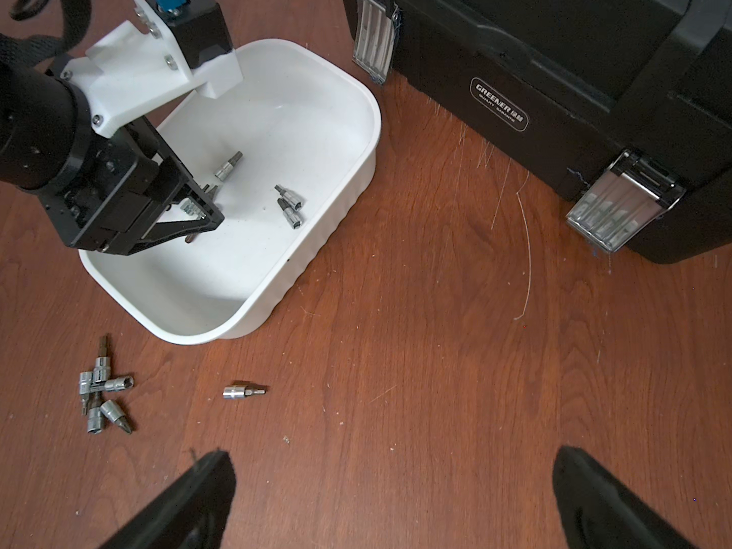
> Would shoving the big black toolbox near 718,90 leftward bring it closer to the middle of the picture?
yes
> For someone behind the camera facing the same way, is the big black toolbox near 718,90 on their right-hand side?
yes
